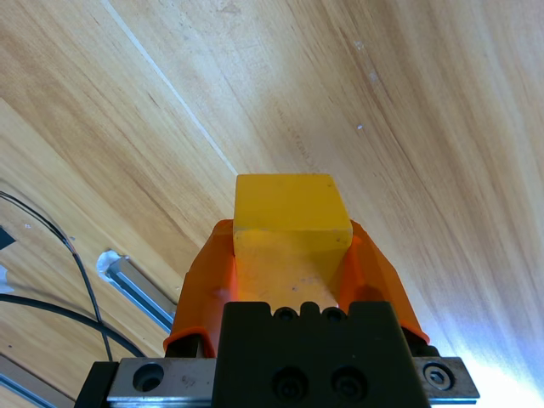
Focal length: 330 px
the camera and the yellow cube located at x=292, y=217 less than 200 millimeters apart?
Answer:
Yes
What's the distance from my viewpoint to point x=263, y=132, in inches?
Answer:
Approximately 8.1 inches
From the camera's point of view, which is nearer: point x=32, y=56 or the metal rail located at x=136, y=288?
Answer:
Point x=32, y=56
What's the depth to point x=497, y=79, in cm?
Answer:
Approximately 18.7 centimeters
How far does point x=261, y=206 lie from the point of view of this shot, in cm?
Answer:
Approximately 12.4 centimeters
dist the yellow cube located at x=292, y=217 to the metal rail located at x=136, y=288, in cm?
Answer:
Approximately 18.4 centimeters
